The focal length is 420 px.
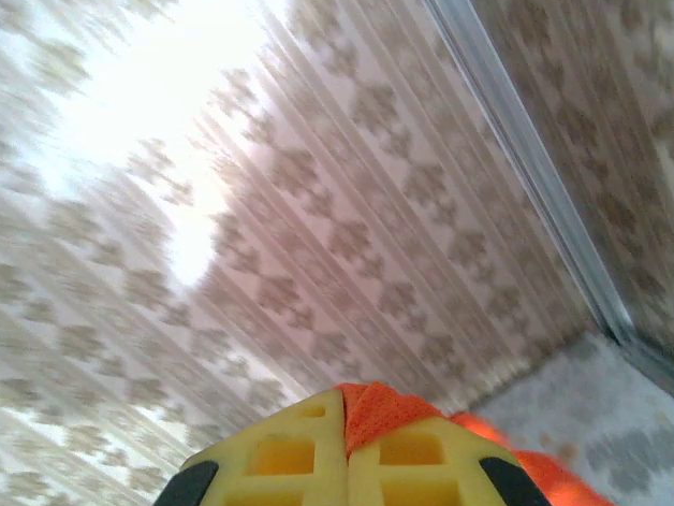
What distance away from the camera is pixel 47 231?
575mm

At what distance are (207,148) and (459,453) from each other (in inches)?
22.16

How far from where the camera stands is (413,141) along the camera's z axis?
597mm

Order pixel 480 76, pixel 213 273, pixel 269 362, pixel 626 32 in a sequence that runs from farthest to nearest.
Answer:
pixel 269 362 > pixel 213 273 > pixel 480 76 > pixel 626 32

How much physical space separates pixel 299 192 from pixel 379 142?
133 millimetres

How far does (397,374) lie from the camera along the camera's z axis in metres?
0.75

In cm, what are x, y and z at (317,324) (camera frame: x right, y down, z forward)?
(-3.2, 11.8, 69.1)

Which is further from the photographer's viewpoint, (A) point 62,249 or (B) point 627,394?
(B) point 627,394

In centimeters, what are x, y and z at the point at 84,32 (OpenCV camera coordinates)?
(-30.0, -26.1, 49.6)

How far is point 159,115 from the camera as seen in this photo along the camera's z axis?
540mm

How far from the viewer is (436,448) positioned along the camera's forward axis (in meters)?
0.07

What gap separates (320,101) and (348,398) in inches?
20.86

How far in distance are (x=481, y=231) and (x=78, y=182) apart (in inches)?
23.16

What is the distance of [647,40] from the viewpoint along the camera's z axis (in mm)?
319

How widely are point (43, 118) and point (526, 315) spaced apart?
0.79 m

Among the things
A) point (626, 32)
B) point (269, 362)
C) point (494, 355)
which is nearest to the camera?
point (626, 32)

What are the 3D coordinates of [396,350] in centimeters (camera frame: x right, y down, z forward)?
(10.4, 17.1, 73.3)

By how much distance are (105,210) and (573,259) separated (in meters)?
0.72

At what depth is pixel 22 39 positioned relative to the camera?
1.609 ft

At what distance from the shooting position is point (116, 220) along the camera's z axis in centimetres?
58.3

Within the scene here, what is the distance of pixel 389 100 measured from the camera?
1.873 ft

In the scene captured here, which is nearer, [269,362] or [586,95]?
[586,95]

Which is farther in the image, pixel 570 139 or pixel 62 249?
pixel 62 249
